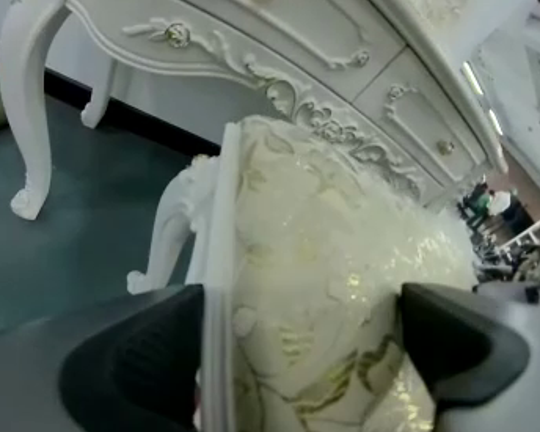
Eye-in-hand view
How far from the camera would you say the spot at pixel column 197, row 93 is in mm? Close to 677mm.
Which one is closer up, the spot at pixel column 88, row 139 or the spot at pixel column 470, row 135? The spot at pixel column 470, row 135, I think.
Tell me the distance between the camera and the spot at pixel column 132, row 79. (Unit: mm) Maybe 622mm.
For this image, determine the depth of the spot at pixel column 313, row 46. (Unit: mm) That's 234mm.
